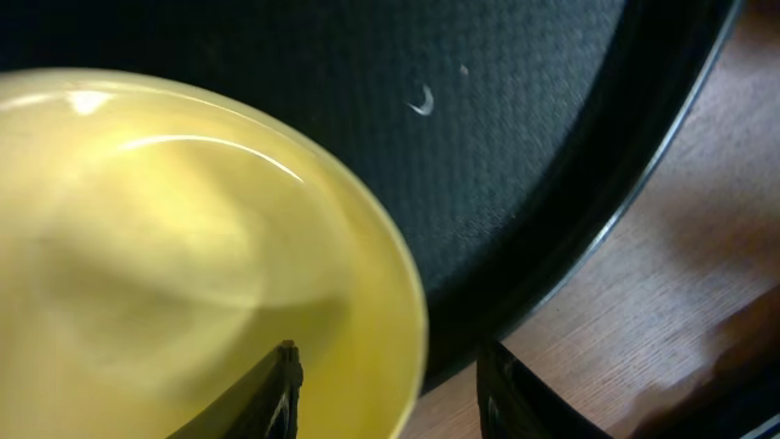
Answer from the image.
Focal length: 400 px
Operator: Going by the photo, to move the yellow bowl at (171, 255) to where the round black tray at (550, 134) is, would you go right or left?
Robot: right
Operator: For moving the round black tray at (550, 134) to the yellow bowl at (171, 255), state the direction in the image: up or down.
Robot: down
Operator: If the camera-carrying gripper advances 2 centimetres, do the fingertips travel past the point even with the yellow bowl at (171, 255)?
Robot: no
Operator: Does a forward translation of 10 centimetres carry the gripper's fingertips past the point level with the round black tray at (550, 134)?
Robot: yes
